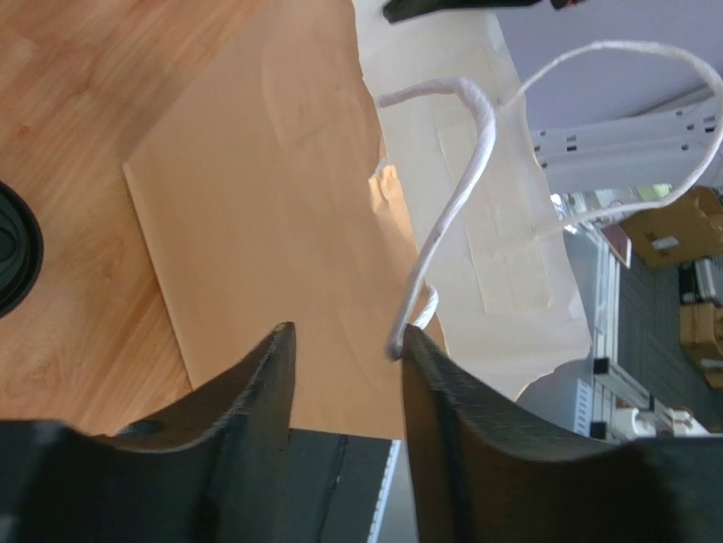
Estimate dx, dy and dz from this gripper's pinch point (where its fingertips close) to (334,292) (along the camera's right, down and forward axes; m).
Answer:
(-0.008, -0.011, 0.068)

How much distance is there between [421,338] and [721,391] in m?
4.50

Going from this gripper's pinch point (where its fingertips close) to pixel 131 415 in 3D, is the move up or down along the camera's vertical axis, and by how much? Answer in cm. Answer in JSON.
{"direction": "down", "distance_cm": 8.6}

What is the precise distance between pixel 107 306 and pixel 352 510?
0.28 meters

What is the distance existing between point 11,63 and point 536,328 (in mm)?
414

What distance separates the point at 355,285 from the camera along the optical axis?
0.676 ft

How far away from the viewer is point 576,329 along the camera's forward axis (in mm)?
277

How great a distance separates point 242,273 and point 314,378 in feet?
0.26

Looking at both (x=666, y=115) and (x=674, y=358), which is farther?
(x=674, y=358)

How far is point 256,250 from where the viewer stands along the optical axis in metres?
0.26

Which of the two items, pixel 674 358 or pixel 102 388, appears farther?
pixel 674 358

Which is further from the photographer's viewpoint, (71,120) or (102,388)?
(71,120)

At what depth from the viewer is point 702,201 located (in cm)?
290.6

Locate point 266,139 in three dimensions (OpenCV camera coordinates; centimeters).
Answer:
(-4.4, -6.1, 22.7)

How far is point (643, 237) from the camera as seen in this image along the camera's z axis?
10.395ft

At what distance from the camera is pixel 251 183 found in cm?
24.6

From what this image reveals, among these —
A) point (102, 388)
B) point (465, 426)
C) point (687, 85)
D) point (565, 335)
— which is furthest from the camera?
point (687, 85)

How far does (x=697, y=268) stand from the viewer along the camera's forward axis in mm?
3578

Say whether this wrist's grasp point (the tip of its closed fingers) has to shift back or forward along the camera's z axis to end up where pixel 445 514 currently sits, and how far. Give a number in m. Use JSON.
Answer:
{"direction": "back", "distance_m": 0.071}

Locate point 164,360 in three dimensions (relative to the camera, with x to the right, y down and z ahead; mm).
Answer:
(-156, 70, 381)

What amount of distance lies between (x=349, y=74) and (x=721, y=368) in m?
4.13

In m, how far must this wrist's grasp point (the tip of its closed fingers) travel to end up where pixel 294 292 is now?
0.10

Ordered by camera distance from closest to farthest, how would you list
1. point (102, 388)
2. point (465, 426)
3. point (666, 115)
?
1. point (465, 426)
2. point (102, 388)
3. point (666, 115)

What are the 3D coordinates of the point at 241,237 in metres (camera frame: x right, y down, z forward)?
(-0.066, -0.019, 0.268)

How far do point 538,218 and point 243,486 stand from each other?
0.808 feet

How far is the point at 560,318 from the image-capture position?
27.7 centimetres

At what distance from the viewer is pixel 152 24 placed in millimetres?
440
